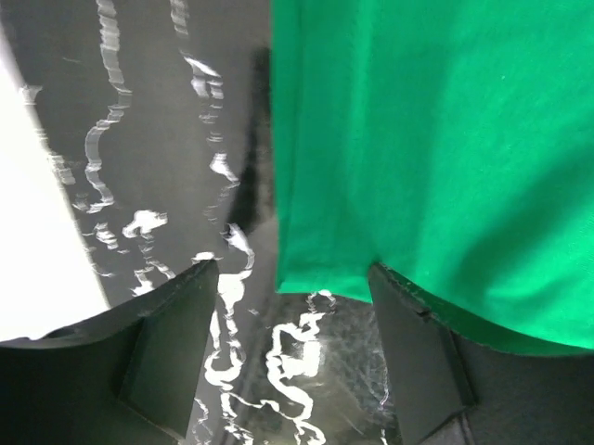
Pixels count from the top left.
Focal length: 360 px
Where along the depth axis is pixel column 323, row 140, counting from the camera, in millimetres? 127 millimetres or so.
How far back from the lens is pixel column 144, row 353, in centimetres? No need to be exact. The depth is 8 centimetres.
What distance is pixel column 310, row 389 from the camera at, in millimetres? 208 millimetres or so.
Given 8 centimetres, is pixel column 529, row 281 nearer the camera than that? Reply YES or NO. NO
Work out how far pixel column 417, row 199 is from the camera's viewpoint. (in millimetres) 133 millimetres.
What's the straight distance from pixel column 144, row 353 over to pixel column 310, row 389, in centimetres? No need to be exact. Best guess: 15 centimetres.
